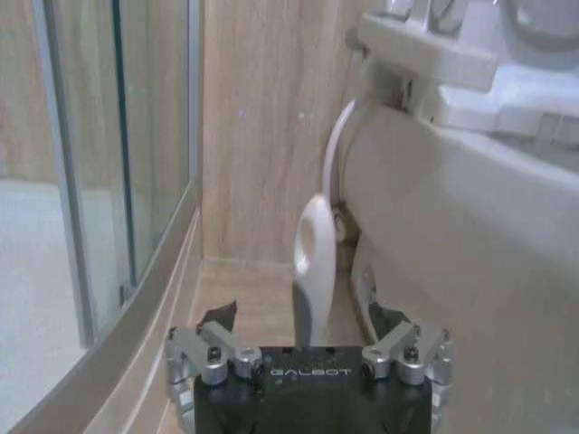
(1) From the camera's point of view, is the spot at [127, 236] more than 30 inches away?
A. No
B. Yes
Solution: A
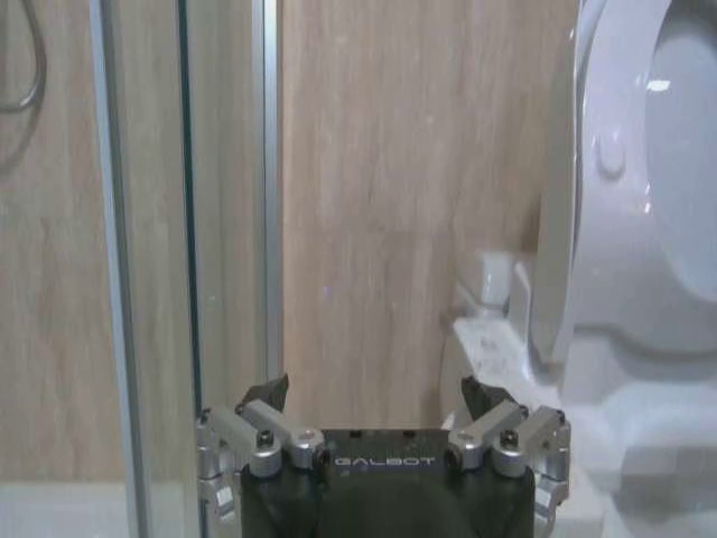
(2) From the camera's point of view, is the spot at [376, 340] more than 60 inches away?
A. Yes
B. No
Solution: B
